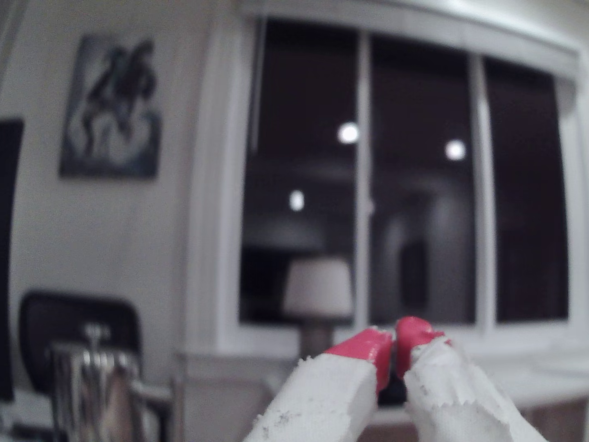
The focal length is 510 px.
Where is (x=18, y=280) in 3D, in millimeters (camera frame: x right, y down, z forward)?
(-759, 154, 1137)

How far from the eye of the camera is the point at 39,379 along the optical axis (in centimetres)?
106.1

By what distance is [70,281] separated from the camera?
1163 mm

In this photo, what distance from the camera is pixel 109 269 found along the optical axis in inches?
46.63

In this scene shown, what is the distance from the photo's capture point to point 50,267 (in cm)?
115.7

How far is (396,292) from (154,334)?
64.8 centimetres

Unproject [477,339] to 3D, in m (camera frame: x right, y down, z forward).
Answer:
(0.522, 0.344, 1.353)

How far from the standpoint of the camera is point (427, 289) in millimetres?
1342

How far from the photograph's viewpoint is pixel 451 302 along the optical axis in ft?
4.438

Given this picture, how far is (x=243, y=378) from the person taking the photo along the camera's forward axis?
1.215 metres

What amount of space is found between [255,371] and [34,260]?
665 mm

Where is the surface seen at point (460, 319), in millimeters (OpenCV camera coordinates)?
(467, 280, 1354)

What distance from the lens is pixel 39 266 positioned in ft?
3.779

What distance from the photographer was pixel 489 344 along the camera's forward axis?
1.342 meters
